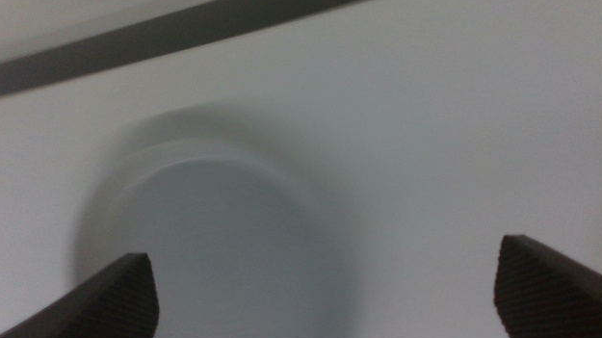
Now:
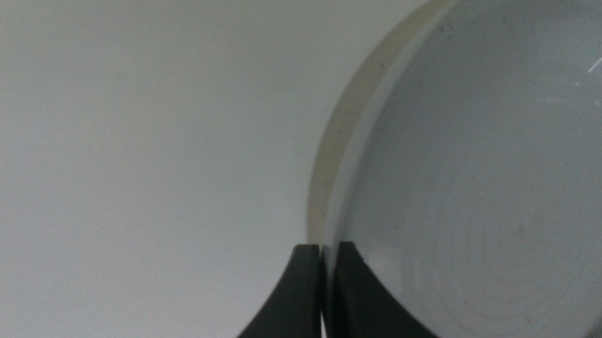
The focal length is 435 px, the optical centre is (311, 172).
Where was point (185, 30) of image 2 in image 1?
[579, 196]
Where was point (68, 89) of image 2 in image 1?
[503, 226]
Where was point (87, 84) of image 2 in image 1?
[514, 224]
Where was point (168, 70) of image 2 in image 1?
[565, 220]
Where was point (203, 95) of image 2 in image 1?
[586, 237]
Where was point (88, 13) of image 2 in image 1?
[521, 183]
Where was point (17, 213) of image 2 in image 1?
[460, 295]
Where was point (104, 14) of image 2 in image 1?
[531, 185]
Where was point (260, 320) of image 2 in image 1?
on the gripper
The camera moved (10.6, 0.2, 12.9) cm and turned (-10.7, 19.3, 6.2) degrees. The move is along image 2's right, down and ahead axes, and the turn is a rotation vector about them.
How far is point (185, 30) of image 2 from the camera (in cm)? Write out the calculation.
In image 1: (579, 196)
Lens distortion: small
With the camera's turn undone = (579, 196) rotated by (10.7, -19.3, -6.2) degrees = (405, 98)
Parallax in x = 405 - 185 = 220 px
Pixels from centre = 405 - 311 = 94 px
Depth = (focal length * move right - pixels from centre * move ahead) / parallax = (435 * 10.6 - 94 * 12.9) / 220 = (4611 - 1212.6) / 220 = 3398.4 / 220 = 15.4 cm
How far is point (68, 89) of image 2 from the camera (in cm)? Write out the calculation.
In image 1: (503, 226)
Lens distortion: small
With the camera's turn undone = (503, 226) rotated by (10.7, -19.3, -6.2) degrees = (345, 131)
Parallax in x = 345 - 68 = 277 px
Pixels from centre = 345 - 311 = 34 px
Depth = (focal length * move right - pixels from centre * move ahead) / parallax = (435 * 10.6 - 34 * 12.9) / 277 = (4611 - 438.6) / 277 = 4172.4 / 277 = 15.1 cm
